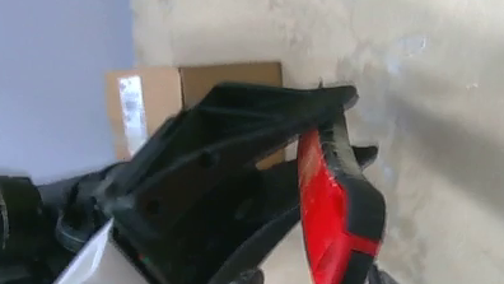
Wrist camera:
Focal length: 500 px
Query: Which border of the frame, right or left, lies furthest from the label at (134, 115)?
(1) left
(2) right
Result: (2) right
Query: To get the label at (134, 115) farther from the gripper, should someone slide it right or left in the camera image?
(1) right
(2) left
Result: (2) left
